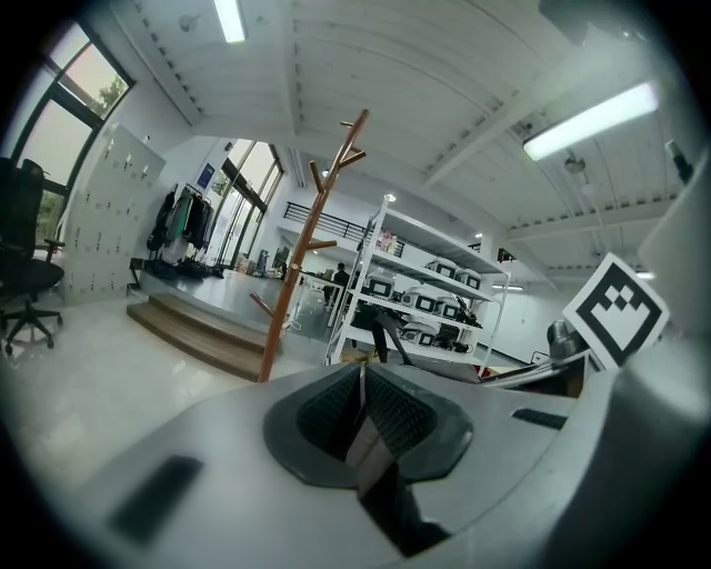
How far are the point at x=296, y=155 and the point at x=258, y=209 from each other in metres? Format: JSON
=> {"answer_m": 2.32}
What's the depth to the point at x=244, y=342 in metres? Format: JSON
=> {"answer_m": 1.44}
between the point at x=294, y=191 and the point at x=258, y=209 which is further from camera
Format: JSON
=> {"answer": "point at x=294, y=191"}
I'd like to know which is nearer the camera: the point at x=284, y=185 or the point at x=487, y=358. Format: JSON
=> {"answer": "point at x=487, y=358"}
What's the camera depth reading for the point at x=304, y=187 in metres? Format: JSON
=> {"answer_m": 6.63}
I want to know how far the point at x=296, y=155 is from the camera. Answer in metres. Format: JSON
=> {"answer_m": 4.66}
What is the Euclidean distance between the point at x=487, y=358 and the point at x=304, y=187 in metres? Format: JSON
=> {"answer_m": 8.19}
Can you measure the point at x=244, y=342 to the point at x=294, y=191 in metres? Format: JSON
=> {"answer_m": 7.11}
